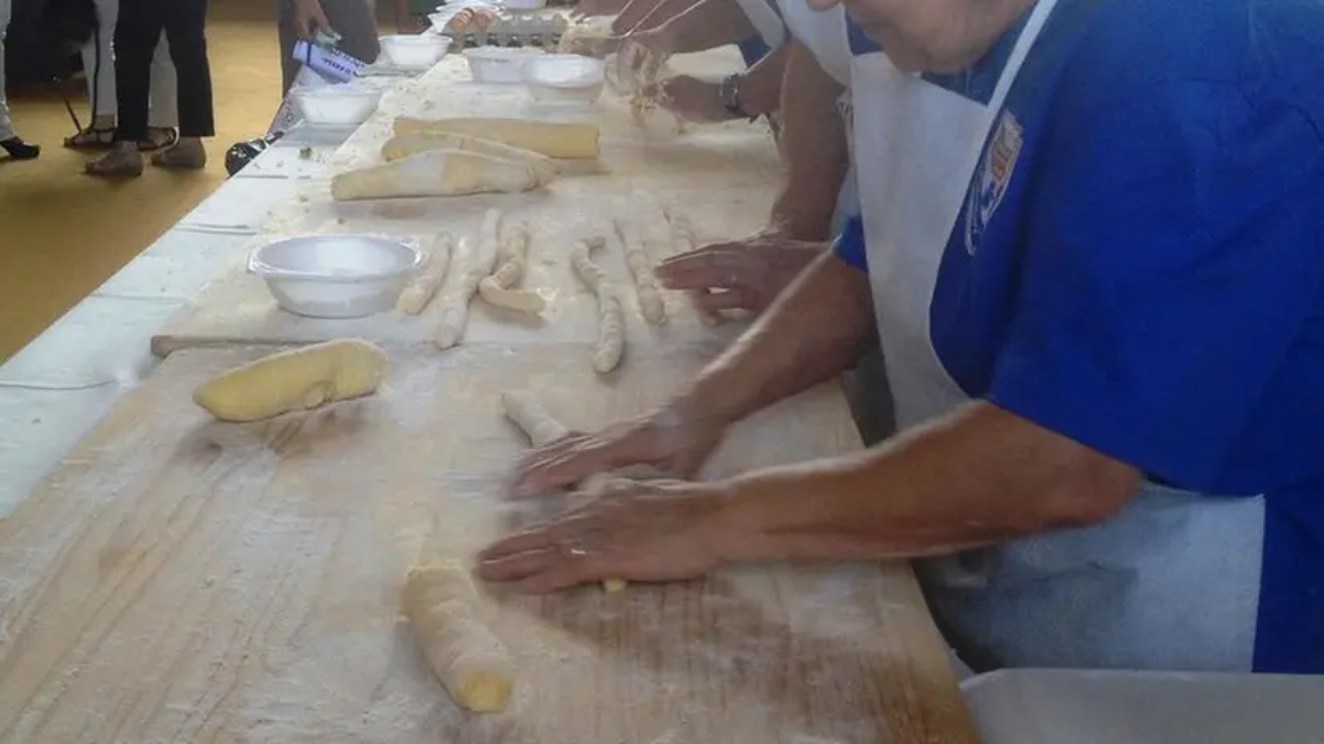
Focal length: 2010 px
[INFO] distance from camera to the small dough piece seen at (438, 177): 213.3 cm
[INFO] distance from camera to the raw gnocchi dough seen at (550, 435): 149.6 cm
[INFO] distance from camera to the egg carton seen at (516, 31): 339.0 cm
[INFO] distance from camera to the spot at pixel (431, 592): 128.0 cm
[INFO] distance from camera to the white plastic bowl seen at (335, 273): 172.3 cm
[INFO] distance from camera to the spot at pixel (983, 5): 140.7 cm
